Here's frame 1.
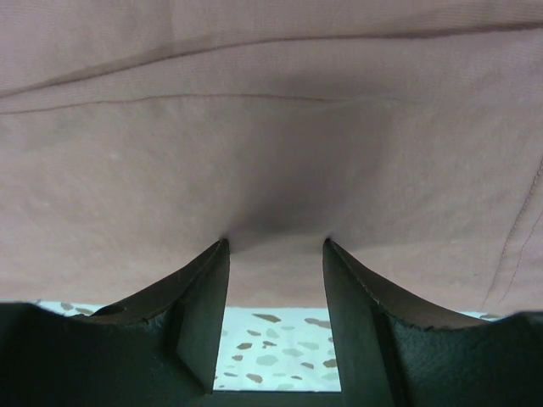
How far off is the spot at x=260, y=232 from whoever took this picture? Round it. Approximately 0.15 meters
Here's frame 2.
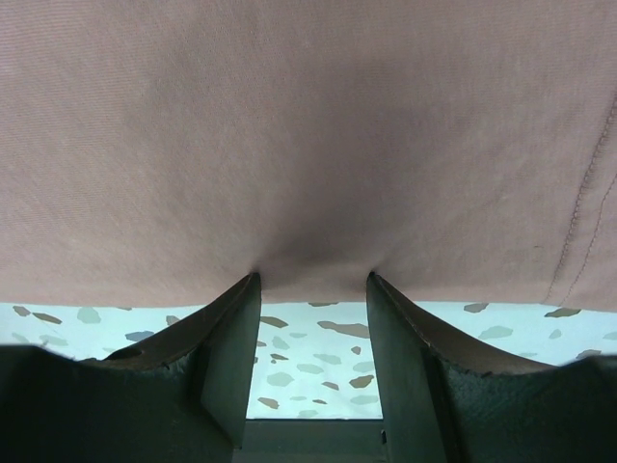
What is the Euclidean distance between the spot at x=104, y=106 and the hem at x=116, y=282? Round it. Approximately 0.08 meters
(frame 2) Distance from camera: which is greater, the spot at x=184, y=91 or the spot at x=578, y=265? The spot at x=578, y=265
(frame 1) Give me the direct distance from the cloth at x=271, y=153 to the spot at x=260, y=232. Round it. Approximately 0.04 meters
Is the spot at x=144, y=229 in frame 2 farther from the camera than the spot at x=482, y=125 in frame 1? Yes
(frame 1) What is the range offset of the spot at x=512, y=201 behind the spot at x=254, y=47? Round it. Approximately 0.03 meters
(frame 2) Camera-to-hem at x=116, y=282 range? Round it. Approximately 0.16 meters
